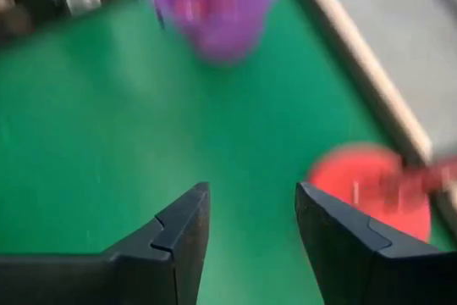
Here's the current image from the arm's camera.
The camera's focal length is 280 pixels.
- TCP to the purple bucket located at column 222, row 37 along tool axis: 23.6cm.
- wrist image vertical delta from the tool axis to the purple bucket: 6.6cm up.
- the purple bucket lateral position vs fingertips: 2.3cm to the left.
